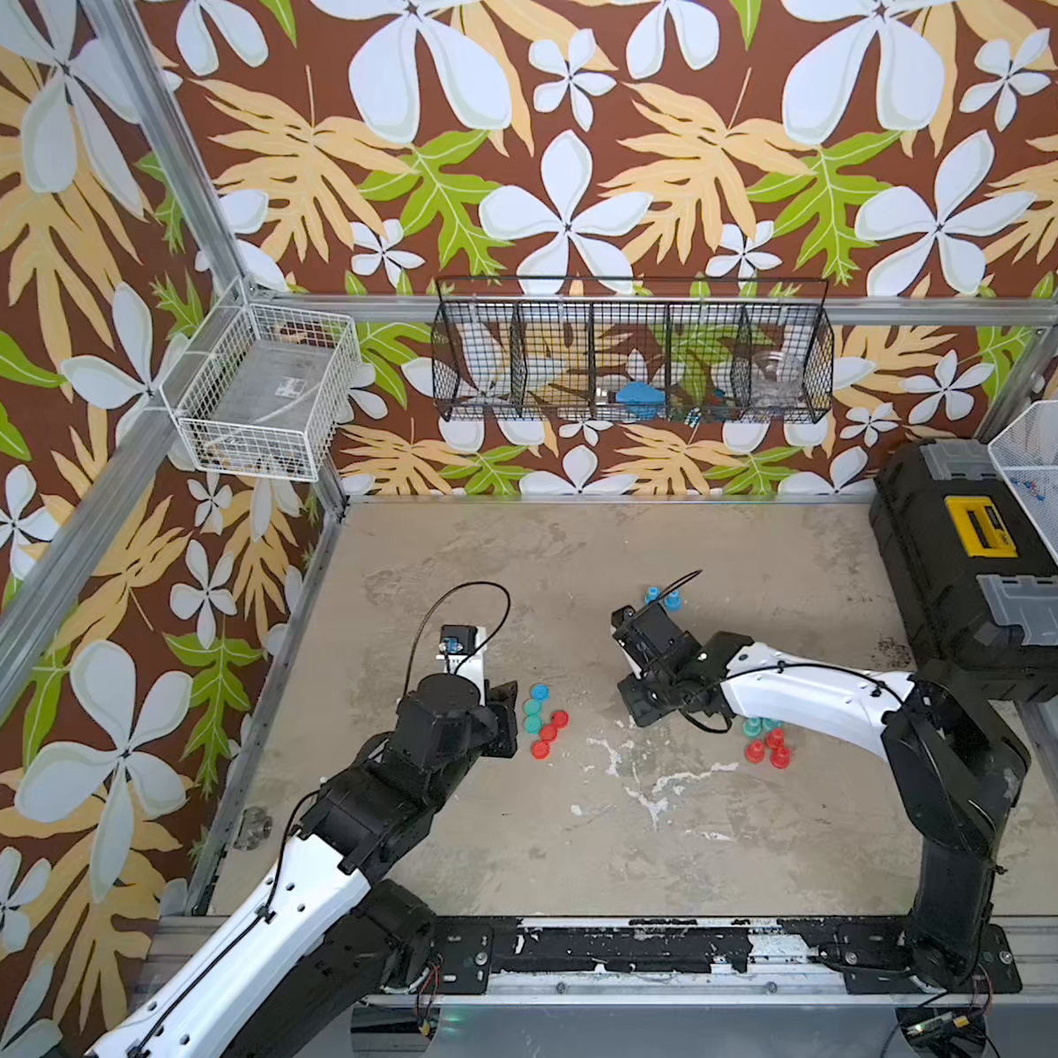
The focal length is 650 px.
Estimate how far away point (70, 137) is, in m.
0.658
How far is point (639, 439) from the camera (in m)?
1.167
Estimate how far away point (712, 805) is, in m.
0.879
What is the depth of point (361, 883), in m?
0.508
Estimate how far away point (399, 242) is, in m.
0.888
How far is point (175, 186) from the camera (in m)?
0.809
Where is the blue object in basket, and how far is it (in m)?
(641, 399), 0.959 m
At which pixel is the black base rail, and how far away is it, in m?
(871, 955), 0.760 m
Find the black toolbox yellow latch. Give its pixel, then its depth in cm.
(973, 594), 88.2 cm
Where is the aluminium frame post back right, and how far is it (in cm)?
(1017, 369), 104.3 cm
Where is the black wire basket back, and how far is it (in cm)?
(594, 350), 98.6 cm
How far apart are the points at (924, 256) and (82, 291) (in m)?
1.022
